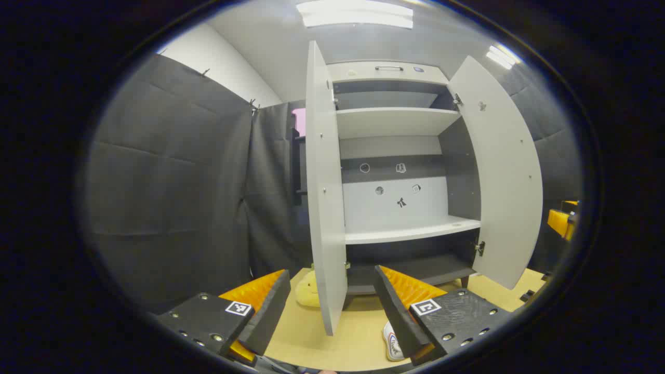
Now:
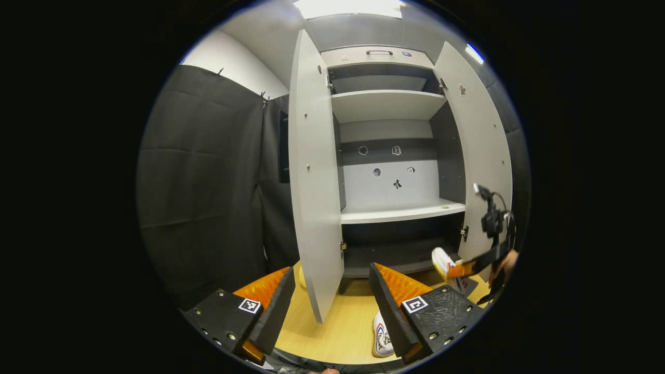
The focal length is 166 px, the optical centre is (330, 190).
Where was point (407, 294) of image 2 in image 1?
on the gripper
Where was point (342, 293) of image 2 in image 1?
[346, 309]
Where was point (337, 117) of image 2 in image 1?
[340, 133]
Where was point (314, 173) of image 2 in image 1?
[329, 196]
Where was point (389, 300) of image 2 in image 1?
on the gripper
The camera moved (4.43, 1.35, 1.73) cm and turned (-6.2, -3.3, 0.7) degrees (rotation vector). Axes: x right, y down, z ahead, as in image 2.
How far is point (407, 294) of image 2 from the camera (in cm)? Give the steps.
Match in image 1: it moves with the camera, so can't triangulate
Depth by eye ≈ 8.3 cm
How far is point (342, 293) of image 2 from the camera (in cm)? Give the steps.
Match in image 1: (346, 309)
Lens distortion: too large to triangulate
Depth by eye ≈ 48.0 cm
